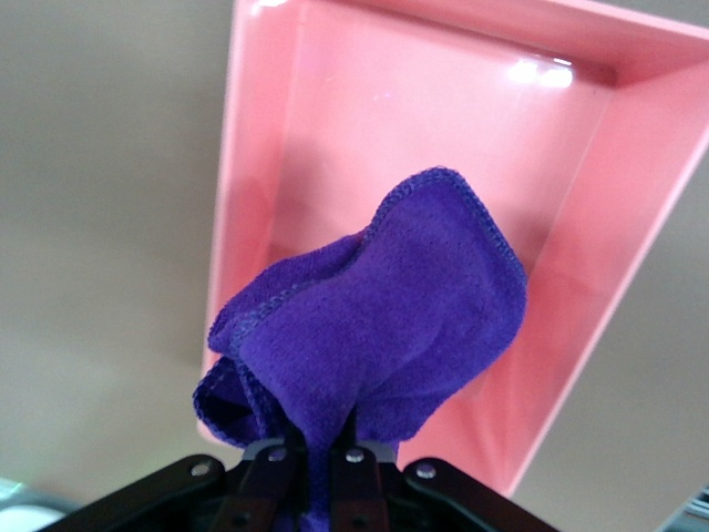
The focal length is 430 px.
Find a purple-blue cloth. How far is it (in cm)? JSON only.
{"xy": [380, 321], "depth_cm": 15.4}
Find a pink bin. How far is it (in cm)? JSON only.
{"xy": [567, 105], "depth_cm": 29.9}
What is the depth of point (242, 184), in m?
0.26
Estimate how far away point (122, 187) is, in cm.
34.9
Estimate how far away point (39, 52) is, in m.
0.31
